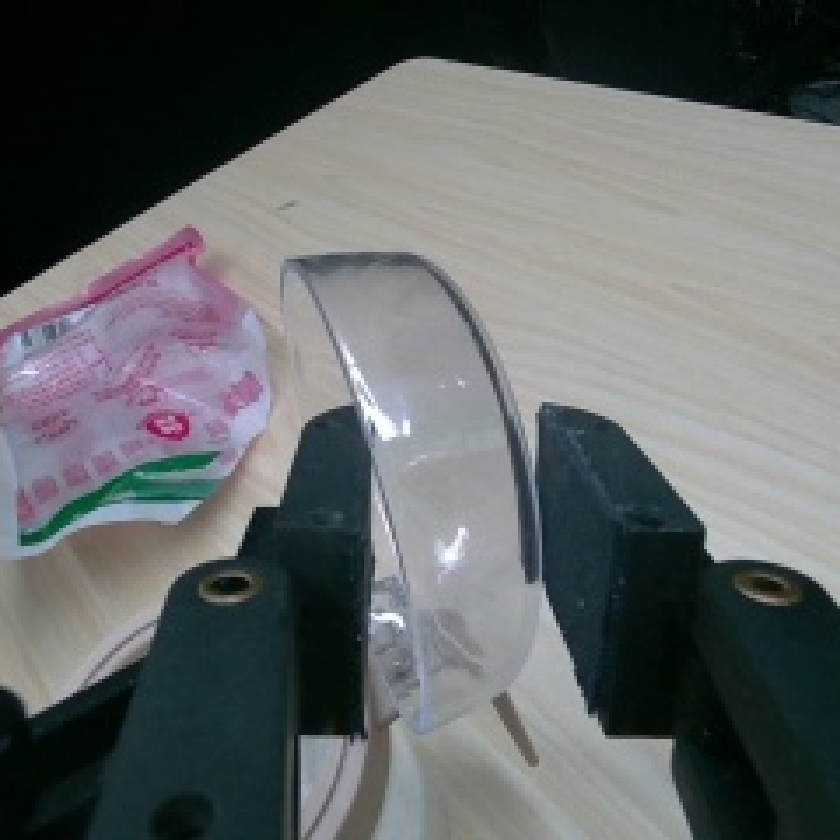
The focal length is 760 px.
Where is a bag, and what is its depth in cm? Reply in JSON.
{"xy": [124, 397], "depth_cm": 35.7}
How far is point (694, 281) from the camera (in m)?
0.36
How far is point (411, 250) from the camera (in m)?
0.44
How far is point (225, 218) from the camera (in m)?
0.53
